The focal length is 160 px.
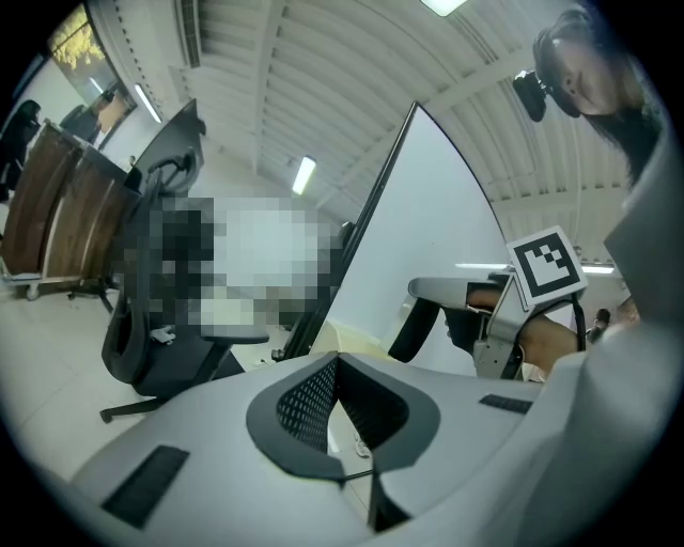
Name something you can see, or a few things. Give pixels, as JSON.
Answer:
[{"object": "whiteboard", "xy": [438, 247]}]

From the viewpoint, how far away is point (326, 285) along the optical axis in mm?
383

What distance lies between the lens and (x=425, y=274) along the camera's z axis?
17.46 inches

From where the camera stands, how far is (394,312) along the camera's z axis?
0.422 meters

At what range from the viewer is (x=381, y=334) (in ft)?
1.331

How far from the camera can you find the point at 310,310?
0.374 m
